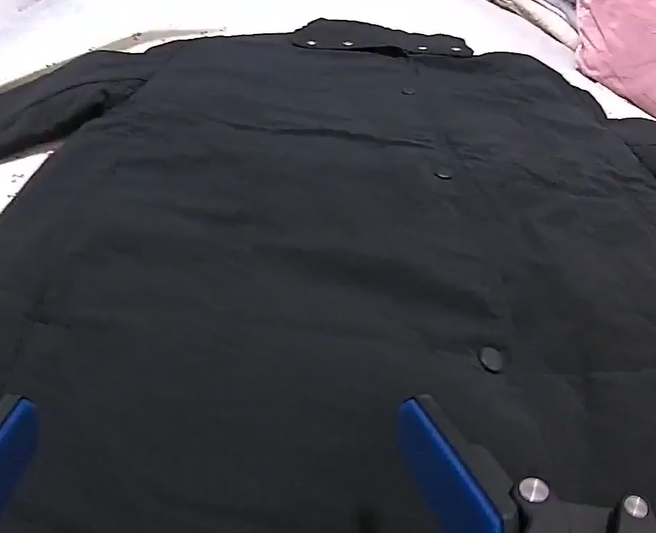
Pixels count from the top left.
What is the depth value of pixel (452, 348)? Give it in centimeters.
Its depth is about 21.9 centimeters.
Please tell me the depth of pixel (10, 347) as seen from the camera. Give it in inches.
It's 7.1 inches away.
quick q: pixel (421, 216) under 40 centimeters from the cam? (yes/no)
Yes
